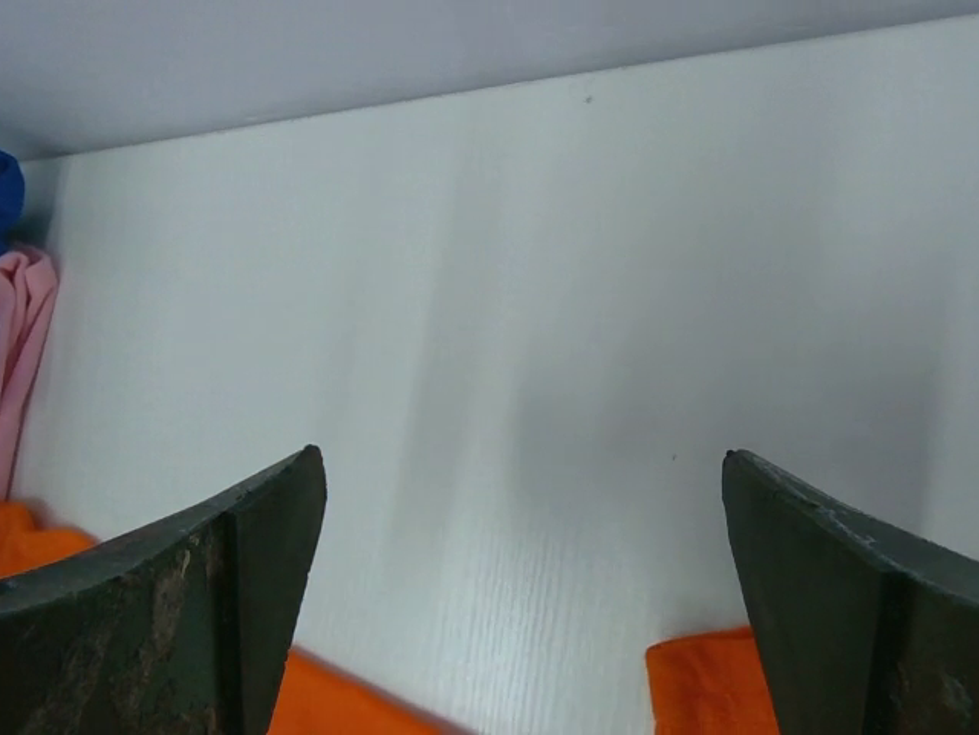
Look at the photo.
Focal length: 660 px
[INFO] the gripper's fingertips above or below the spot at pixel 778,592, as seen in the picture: above
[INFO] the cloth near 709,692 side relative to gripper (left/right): right
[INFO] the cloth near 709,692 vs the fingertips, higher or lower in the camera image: lower
